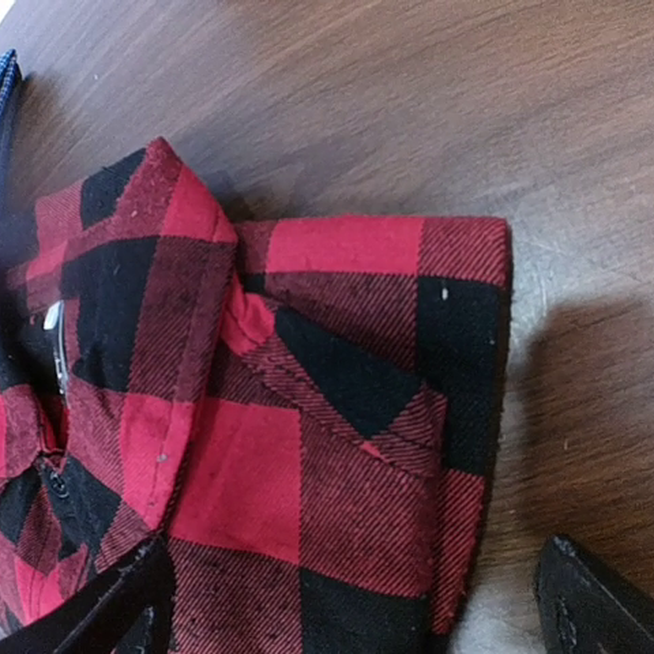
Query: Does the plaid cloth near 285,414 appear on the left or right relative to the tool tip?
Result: Hmm, left.
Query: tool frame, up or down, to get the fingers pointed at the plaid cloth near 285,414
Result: It's up.
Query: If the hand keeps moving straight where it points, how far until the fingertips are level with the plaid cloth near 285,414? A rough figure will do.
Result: 2 centimetres ahead.
